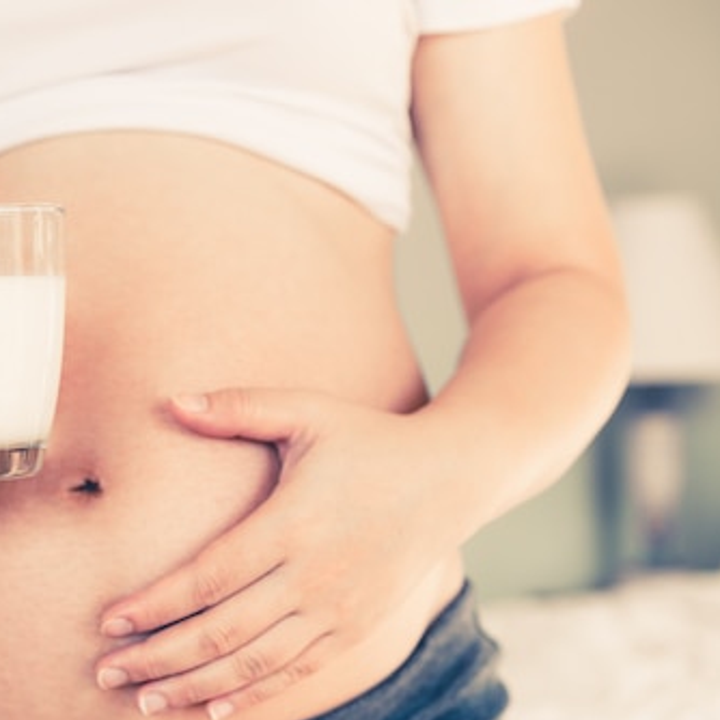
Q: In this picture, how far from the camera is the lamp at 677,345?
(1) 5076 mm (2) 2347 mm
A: (2) 2347 mm
